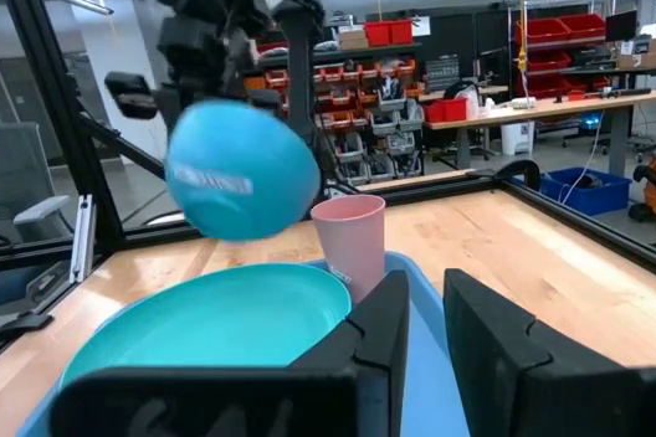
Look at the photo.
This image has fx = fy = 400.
Q: In the direction the gripper is pointing, how far off is the pink cup? A rough figure will do. Say it as you would aloud.
A: twenty-nine centimetres
Q: How far should you strafe to line up with the pink cup? A rough figure will do. Say it as you would aloud.
A: left by five centimetres
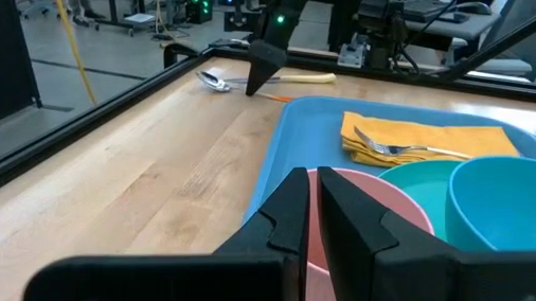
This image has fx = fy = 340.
Q: In the direction the gripper is pointing, how far off is the fork? A rough figure will do. Say it as you would aloud.
A: twenty-nine centimetres
Q: How far should you strafe to line up with the fork? A rough figure will do. Say it as you would aloud.
A: right by thirteen centimetres
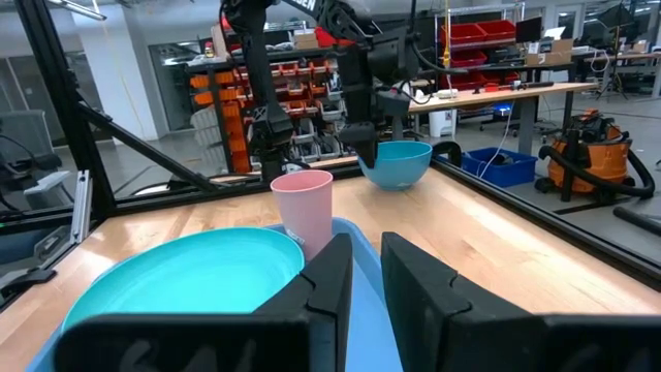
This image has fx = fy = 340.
Q: In the direction the gripper is pointing, how far off is the pink cup? A rough figure will do. Say it as you would aloud.
A: twenty-nine centimetres
Q: How far should you strafe to line up with the pink cup? A rough figure will do. Say it as you would aloud.
A: left by six centimetres
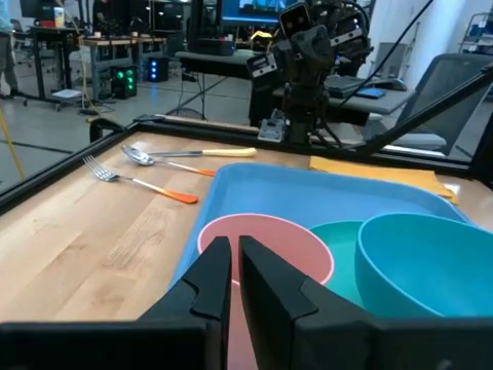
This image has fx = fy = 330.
Q: In the direction the gripper is pointing, how far off is the pink cup @ (280, 234)? A rough figure will do. Say it as you would aloud.
A: ten centimetres
Q: How far should you strafe to line up with the pink cup @ (280, 234)? A rough figure will do. Say it as you would aloud.
A: right by four centimetres
